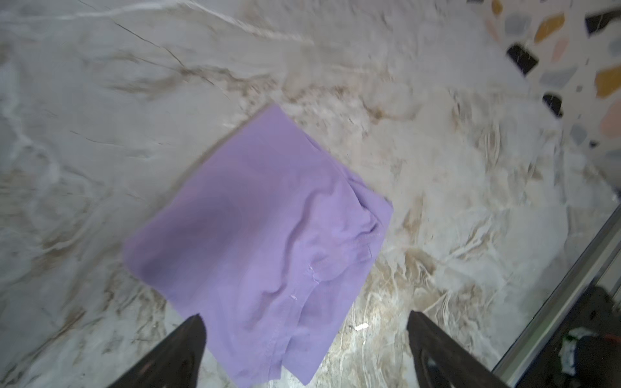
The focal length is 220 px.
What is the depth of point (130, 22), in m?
0.272
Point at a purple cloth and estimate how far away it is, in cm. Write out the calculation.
Position in the image: (257, 252)
Edge pixels: (193, 175), (342, 322)
Apparent size = √((342 − 193)² + (322 − 175)²) = 209 px
True size ≈ 23.1 cm
Depth = focal length × true size / apparent size = 220 × 23.1 / 209 = 24.3 cm
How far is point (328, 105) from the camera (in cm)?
29.9
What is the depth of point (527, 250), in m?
0.310
